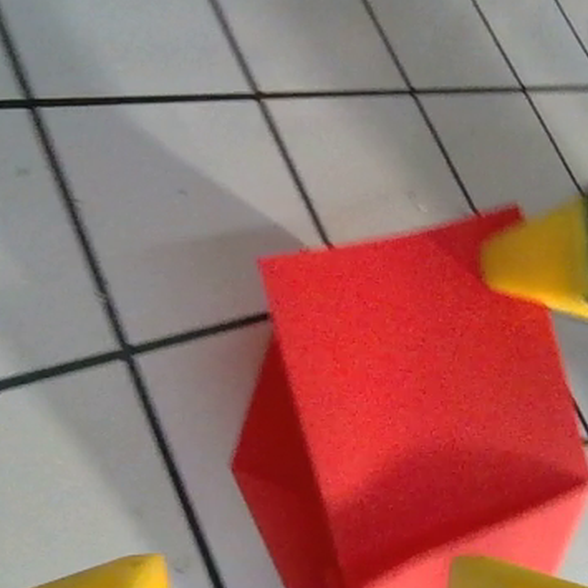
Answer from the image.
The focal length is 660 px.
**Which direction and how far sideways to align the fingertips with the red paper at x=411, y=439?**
0.034 m to the right

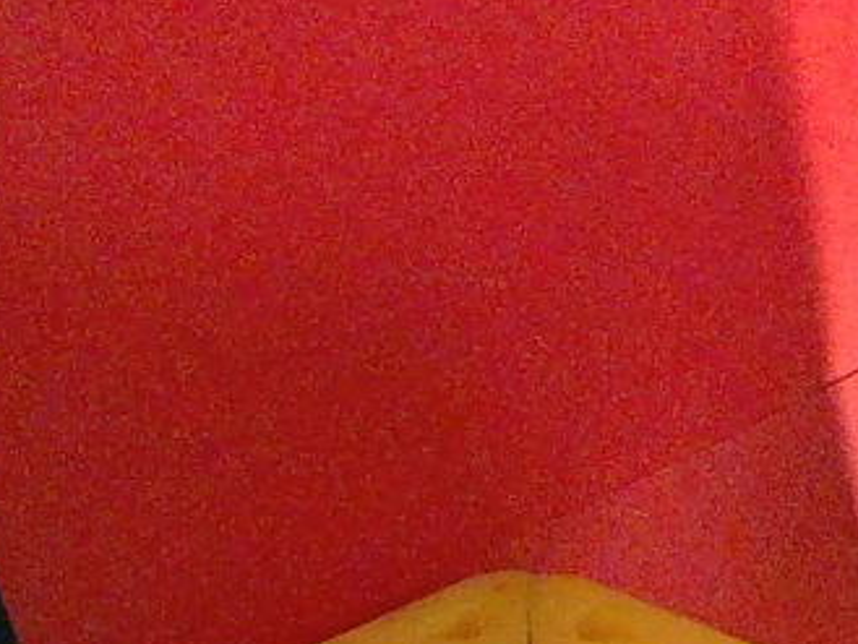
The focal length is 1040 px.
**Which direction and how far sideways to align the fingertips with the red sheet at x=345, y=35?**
0.014 m to the left

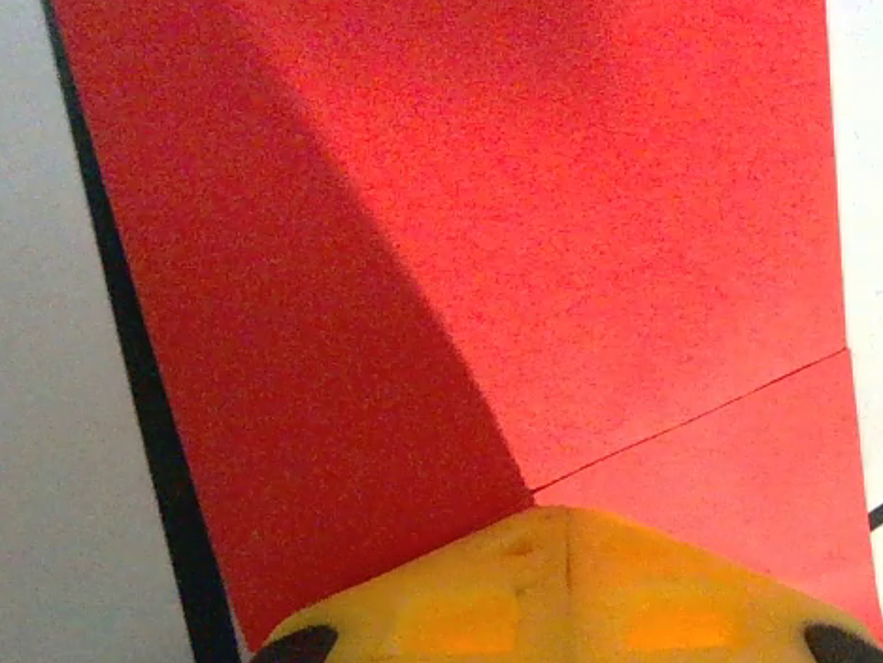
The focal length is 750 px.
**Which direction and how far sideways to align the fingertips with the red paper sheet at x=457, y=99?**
0.012 m to the left

